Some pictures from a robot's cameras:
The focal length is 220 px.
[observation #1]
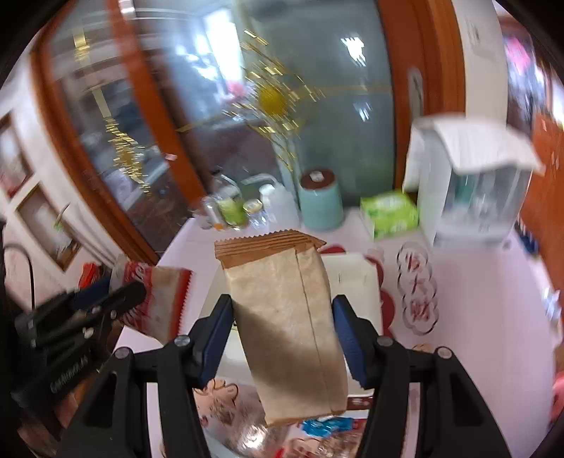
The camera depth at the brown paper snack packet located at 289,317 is 4.3 in.
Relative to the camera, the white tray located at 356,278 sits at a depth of 16.5 in.
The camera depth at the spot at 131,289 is 5.2 in.
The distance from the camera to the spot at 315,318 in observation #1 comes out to 4.2 in.
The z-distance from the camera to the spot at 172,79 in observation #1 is 16.2 in.
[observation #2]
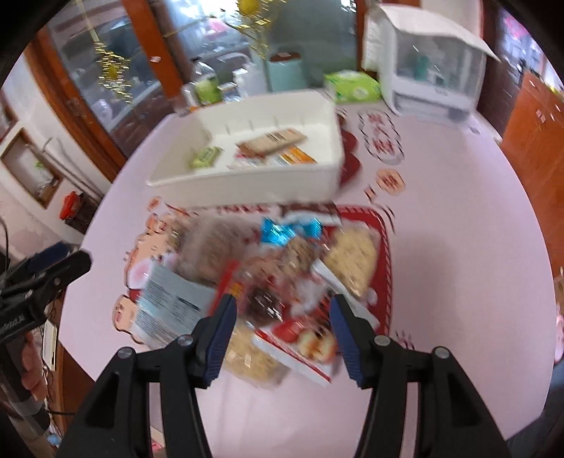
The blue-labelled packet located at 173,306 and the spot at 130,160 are 23.8 in apart.
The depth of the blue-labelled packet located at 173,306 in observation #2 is 9.6 in.
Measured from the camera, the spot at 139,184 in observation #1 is 30.1 in away.
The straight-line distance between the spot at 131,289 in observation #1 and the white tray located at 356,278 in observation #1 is 15.5 in.
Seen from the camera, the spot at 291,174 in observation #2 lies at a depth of 10.4 in.
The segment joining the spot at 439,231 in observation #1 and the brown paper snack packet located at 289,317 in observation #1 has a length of 16.3 in.
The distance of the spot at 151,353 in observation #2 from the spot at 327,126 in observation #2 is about 18.7 in.
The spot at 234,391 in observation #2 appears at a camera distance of 8.5 in.
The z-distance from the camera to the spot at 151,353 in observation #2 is 2.6 in.
